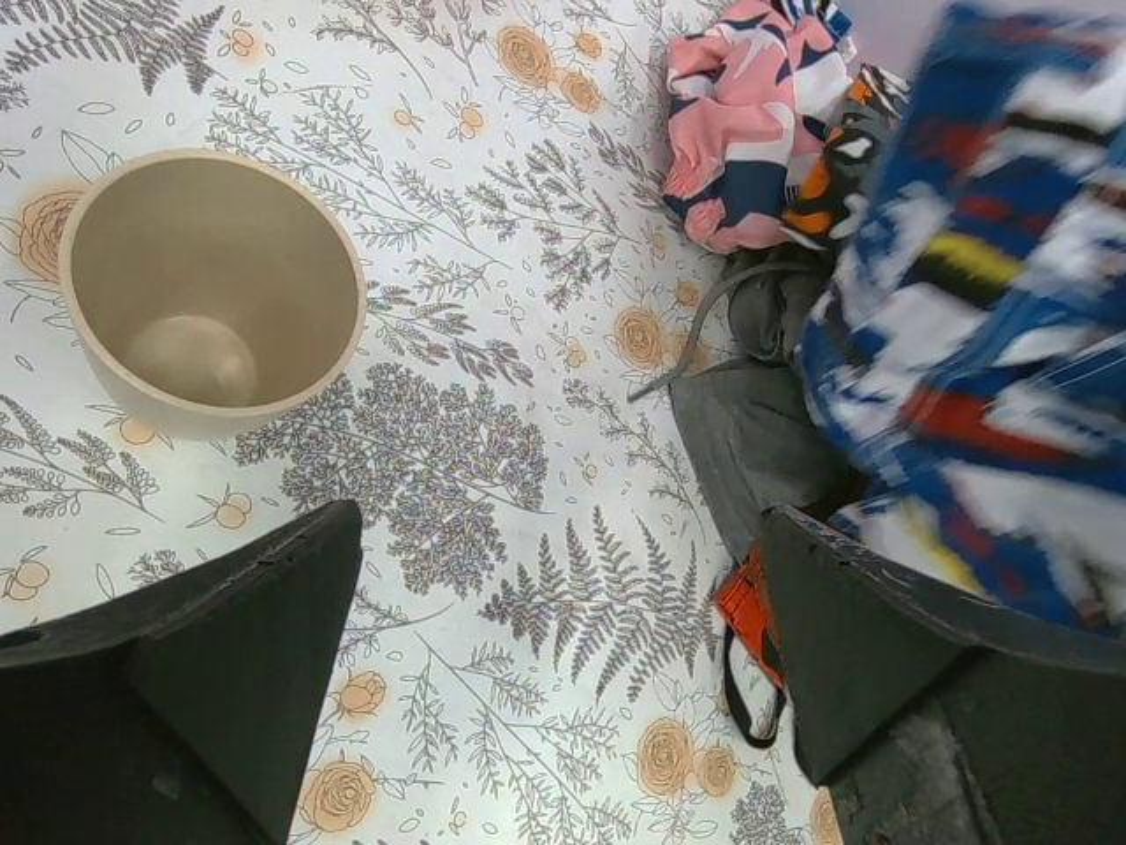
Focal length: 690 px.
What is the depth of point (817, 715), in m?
0.11
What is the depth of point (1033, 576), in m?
0.29
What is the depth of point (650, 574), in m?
0.39
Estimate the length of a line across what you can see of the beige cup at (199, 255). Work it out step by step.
True size ~ 8.0 cm
Edges: (151, 155), (276, 416)
Size in the image = sqrt((276 - 151)**2 + (416 - 155)**2) = 289 px
